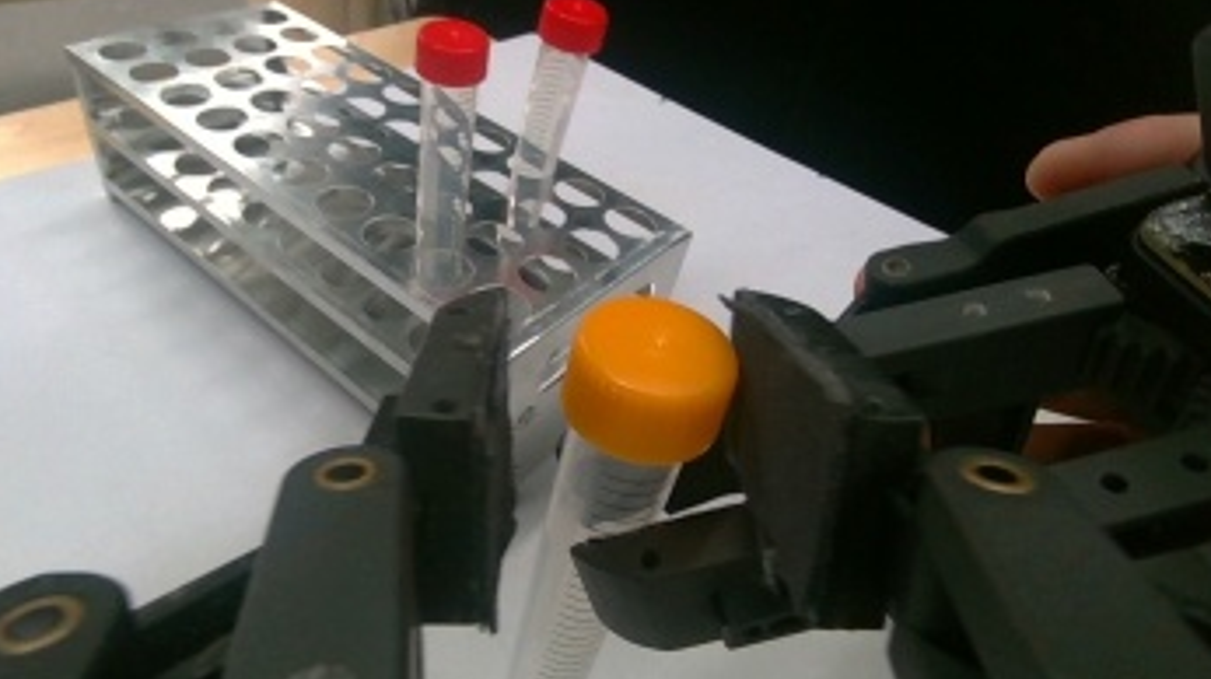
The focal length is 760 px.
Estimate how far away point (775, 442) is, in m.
0.093
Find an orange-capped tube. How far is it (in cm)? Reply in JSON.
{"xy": [652, 362], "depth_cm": 9.4}
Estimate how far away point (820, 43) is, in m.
1.038
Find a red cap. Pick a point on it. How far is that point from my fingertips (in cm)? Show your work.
Where the fingertips would meet: pixel (609, 356), depth ≈ 11.2 cm
Red cap: pixel (453, 57), depth ≈ 20.9 cm
Ahead = object depth - fingertip depth = 20.9 - 11.2 = 9.7 cm
Right of the fingertips ≈ -3.4 cm
Down from the fingertips ≈ -8.1 cm
Total distance = √(ahead² + right² + down²) = √(9.7² + (-3.4)² + (-8.1)²) = 13.1 cm
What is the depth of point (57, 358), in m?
0.281
